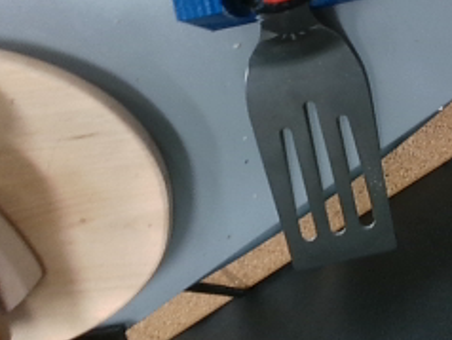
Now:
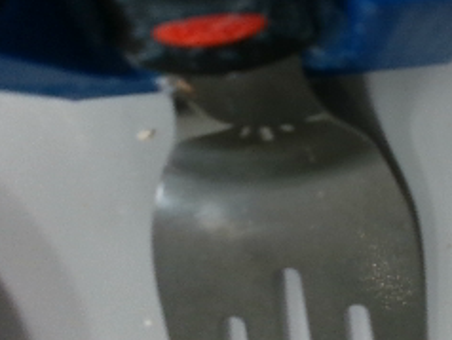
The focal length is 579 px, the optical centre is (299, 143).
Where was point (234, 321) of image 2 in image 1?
[286, 130]
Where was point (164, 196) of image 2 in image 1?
[250, 72]
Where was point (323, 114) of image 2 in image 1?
[318, 25]
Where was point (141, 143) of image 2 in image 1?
[235, 50]
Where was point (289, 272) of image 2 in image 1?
[309, 103]
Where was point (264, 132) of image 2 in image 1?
[292, 35]
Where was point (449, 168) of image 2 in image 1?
[376, 45]
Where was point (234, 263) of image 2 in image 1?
[284, 101]
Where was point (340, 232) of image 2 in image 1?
[331, 80]
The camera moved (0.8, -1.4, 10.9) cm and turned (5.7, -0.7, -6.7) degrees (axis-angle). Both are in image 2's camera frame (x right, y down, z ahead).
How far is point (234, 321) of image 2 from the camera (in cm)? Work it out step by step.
In image 1: (286, 130)
Lens distortion: small
With the camera's turn undone = (286, 130) rotated by (-5.7, 0.7, 6.7) degrees = (291, 187)
Parallax in y = 187 - 321 = -134 px
Pixels from centre = 187 - 143 = 44 px
Depth = (focal length · move down - pixels from centre · move ahead) / parallax = (579 · (-1.4) - 44 · 10.9) / (-134) = (-810.6 - 479.6) / (-134) = -1290.2 / (-134) = 9.6 cm
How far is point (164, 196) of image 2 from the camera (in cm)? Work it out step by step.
In image 1: (250, 72)
Lens distortion: small
With the camera's turn undone = (250, 72) rotated by (-5.7, 0.7, 6.7) degrees = (263, 125)
Parallax in x = 263 - 164 = 99 px
Pixels from centre = 263 - 299 = -36 px
Depth = (focal length · move right - pixels from centre · move ahead) / parallax = (579 · 0.8 - (-36) · 10.9) / 99 = (463.2 - (-392.4)) / 99 = 855.6 / 99 = 8.6 cm
